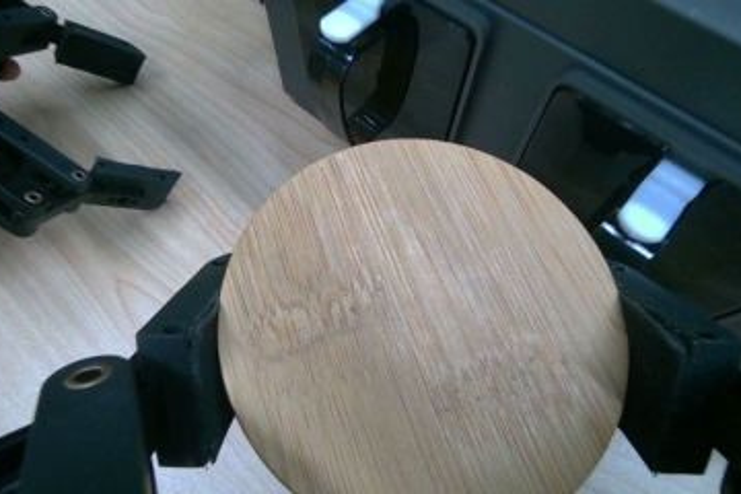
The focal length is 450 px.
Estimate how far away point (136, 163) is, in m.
0.260
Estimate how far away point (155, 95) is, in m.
0.282
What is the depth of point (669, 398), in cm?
6.6
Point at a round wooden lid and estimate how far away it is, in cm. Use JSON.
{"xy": [422, 344], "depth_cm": 7.1}
